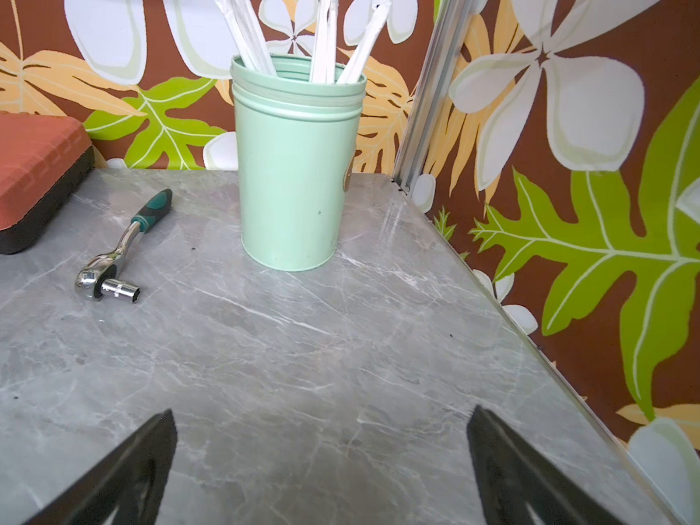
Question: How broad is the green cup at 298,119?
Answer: 95 millimeters.

